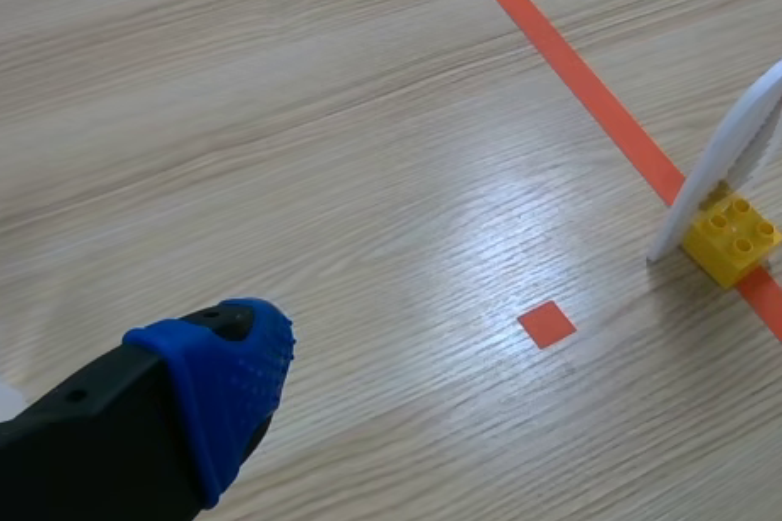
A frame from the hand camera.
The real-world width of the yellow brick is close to 4 cm.
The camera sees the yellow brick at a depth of 31 cm.
